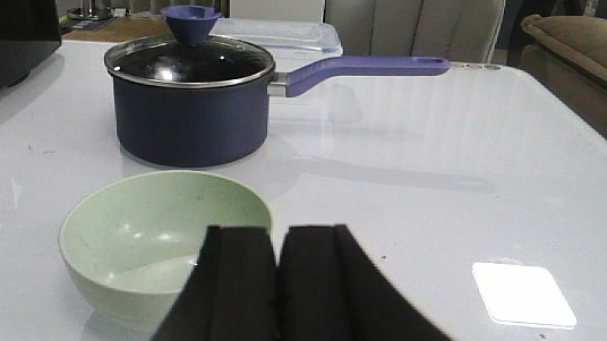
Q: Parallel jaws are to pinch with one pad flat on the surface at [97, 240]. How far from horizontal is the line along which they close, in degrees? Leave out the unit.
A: 14
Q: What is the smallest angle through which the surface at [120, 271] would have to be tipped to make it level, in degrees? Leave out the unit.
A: 4
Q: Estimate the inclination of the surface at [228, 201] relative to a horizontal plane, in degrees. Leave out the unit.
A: 73
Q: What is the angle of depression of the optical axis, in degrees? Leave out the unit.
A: 28
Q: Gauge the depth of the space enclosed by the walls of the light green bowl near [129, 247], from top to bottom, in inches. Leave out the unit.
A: 2.1
